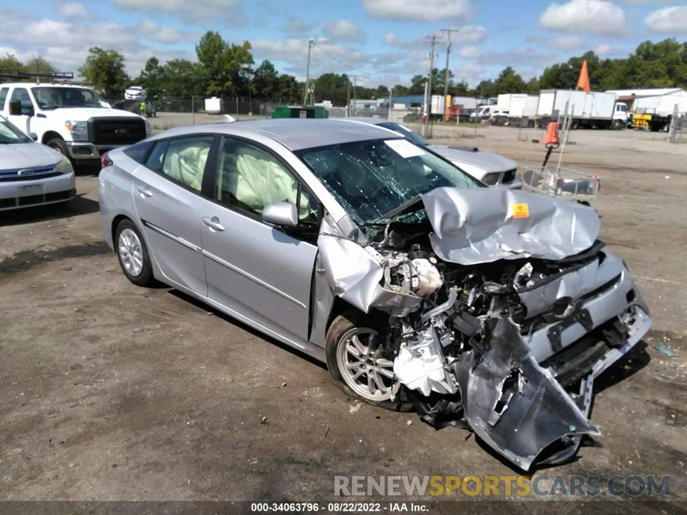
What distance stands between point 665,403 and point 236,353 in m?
3.15

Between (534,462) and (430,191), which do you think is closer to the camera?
(534,462)

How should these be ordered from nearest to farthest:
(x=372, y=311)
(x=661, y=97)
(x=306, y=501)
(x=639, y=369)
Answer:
(x=306, y=501)
(x=372, y=311)
(x=639, y=369)
(x=661, y=97)

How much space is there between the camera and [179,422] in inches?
135

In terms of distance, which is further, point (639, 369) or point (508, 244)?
point (639, 369)

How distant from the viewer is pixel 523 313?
316cm

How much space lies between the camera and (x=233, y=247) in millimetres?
4102

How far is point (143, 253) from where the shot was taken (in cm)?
525

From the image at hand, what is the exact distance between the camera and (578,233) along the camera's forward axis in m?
3.64

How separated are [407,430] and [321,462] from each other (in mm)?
594

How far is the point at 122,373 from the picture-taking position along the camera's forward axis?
401 centimetres

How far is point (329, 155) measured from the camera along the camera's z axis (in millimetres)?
4102

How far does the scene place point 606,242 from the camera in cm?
764

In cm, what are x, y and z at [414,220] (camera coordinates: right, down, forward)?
(46, -24, 352)

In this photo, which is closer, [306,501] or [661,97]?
[306,501]

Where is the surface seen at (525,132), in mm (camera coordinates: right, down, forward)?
(14092, -9658, 41688)

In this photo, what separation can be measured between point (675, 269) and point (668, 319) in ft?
5.79

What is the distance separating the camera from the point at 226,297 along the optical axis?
14.4ft

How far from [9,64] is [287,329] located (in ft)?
240

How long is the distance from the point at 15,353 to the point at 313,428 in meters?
2.60

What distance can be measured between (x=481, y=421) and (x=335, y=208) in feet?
5.32

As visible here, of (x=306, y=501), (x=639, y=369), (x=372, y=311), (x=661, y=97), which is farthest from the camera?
(x=661, y=97)

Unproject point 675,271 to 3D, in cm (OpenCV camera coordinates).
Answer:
(396, 17, 642)
